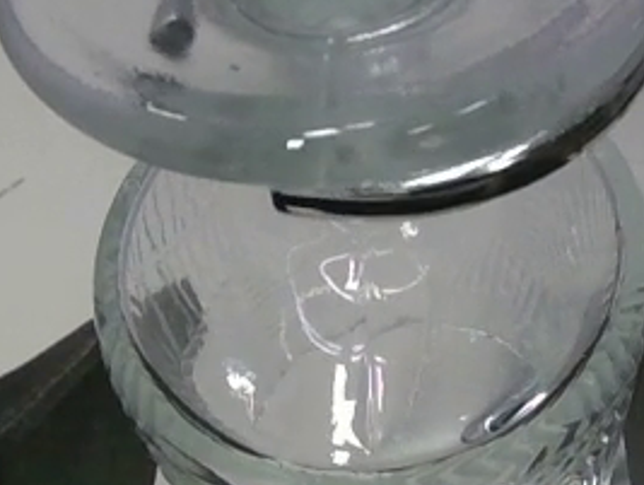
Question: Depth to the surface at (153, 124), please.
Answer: ~7 centimetres

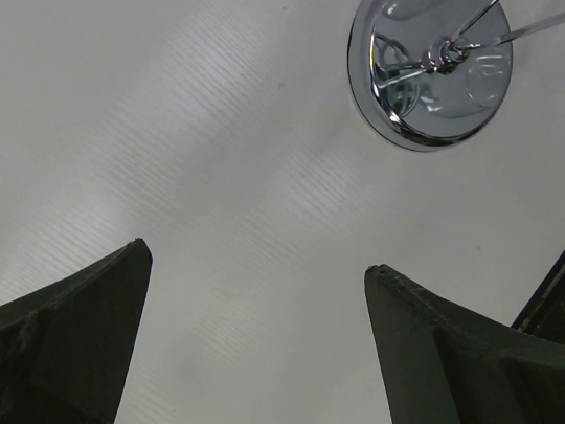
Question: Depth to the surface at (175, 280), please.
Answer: ~30 centimetres

